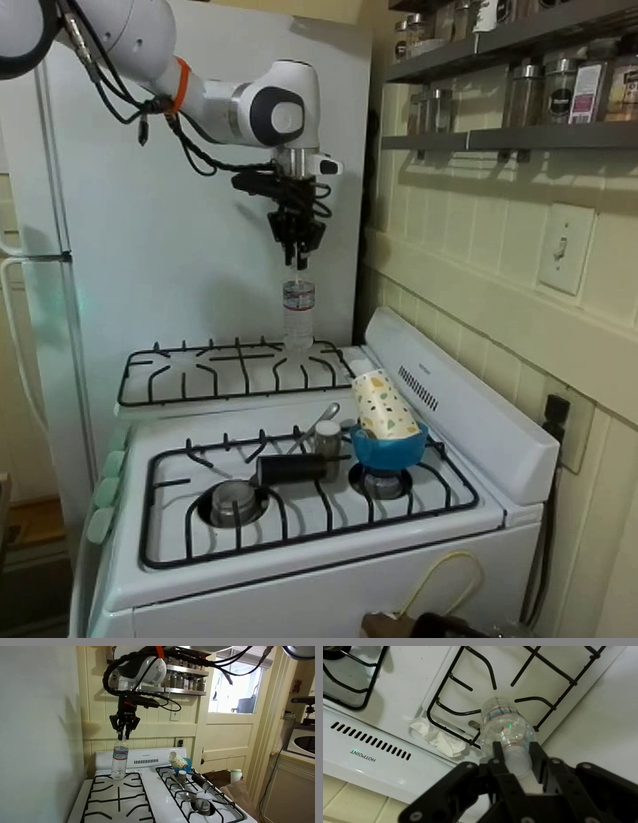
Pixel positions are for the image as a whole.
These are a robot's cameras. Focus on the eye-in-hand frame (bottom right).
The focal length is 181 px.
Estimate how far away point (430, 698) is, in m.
0.387
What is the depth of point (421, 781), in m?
0.382
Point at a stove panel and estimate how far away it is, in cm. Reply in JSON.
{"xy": [380, 767], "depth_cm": 36.2}
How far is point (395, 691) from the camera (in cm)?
38.0
